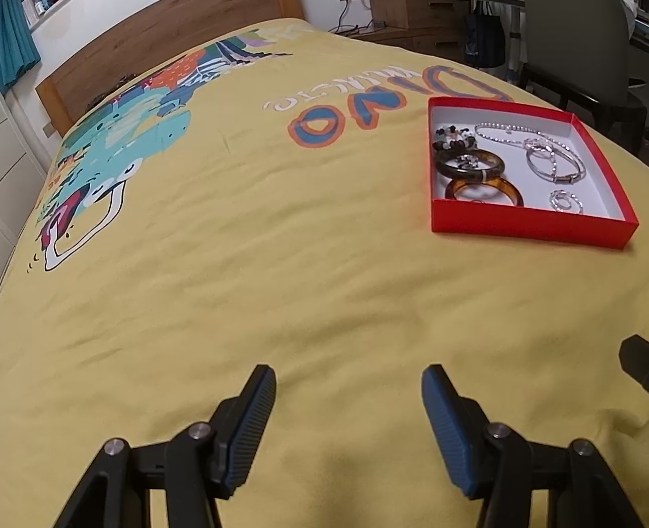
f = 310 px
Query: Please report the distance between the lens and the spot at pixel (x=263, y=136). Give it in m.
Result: Approximately 0.411 m
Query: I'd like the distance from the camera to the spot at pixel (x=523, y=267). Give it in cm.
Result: Approximately 20.3 cm
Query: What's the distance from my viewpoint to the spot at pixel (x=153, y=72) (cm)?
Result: Approximately 107.3 cm
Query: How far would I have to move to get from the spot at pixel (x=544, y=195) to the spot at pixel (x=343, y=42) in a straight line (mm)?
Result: Approximately 957 mm
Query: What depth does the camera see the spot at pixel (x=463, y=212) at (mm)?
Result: Approximately 225 mm
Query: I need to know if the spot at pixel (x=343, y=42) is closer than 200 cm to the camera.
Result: Yes
